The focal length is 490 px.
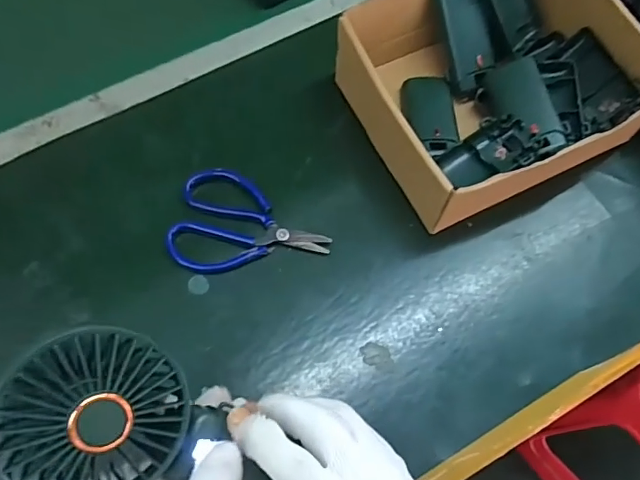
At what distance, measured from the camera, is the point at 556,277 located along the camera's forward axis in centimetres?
40.0

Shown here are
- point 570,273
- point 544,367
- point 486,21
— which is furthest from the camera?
point 486,21

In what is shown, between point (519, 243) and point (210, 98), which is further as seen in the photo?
point (210, 98)

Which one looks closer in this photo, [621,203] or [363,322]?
[363,322]

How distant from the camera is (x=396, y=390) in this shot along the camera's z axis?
1.164 feet

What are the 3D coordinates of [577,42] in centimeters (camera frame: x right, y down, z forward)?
(22.4, -16.8, 45.4)

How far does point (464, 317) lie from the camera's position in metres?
0.38

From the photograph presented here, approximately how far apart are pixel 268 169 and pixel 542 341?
0.26 m

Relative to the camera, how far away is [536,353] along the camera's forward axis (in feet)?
1.21

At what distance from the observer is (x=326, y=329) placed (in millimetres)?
376

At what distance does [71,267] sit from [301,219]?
0.616 ft

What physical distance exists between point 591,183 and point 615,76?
0.09 meters

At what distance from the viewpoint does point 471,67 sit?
449 mm

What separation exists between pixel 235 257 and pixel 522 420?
253 millimetres

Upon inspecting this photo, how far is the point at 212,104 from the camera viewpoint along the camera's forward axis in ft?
1.50

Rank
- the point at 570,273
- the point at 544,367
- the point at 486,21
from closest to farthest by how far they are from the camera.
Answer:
the point at 544,367 < the point at 570,273 < the point at 486,21

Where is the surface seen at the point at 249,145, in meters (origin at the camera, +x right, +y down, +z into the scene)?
(-0.060, -0.079, 0.445)

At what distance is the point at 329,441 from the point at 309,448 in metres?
0.01

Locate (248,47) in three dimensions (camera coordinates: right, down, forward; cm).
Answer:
(-6.5, -17.4, 48.8)

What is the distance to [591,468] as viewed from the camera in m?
1.05

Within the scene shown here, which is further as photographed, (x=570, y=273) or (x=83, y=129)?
(x=83, y=129)

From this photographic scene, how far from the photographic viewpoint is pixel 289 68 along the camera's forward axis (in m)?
0.48

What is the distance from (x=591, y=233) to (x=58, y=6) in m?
0.55
